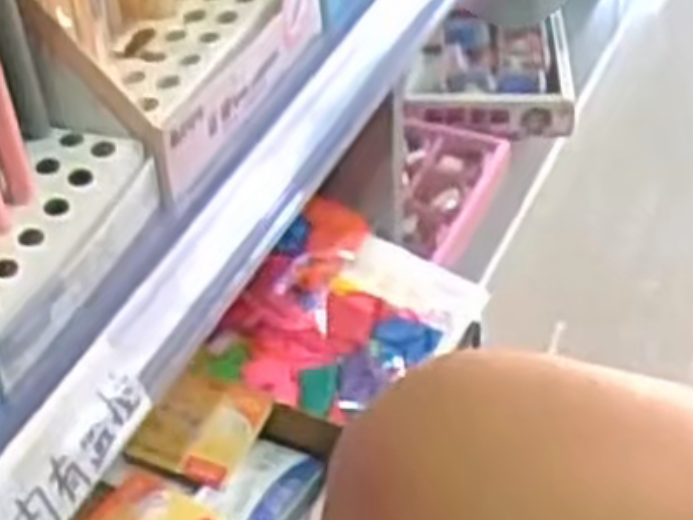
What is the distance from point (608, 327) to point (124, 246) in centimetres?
81.4

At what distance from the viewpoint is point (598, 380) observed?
37.8 centimetres

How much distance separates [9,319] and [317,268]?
0.432m

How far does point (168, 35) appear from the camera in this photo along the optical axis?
599mm

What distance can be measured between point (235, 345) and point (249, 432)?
0.103 meters

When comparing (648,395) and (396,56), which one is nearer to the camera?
(648,395)

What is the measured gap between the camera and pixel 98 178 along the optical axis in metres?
0.521

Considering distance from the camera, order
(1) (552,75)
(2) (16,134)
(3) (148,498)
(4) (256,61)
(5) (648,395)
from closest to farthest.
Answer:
(5) (648,395) → (2) (16,134) → (4) (256,61) → (3) (148,498) → (1) (552,75)

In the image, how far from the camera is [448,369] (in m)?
0.383

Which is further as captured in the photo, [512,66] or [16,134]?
[512,66]

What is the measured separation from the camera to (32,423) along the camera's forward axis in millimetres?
483

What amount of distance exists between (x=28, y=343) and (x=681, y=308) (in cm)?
90.2

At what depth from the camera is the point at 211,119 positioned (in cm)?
57.4

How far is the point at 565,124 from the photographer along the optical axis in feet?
4.182

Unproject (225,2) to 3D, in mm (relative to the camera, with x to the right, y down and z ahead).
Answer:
(-55, -118, 624)

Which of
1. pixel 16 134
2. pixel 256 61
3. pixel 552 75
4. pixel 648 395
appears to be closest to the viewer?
pixel 648 395

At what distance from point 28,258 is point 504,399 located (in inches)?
7.83

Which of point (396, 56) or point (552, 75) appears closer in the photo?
point (396, 56)

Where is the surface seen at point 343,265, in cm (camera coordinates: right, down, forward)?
(-0.2, 0.3, 91.9)

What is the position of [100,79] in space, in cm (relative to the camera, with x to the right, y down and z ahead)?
(-9.7, -7.1, 53.4)

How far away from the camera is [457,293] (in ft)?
3.126

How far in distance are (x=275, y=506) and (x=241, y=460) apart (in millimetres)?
36

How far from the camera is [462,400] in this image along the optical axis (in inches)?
14.86
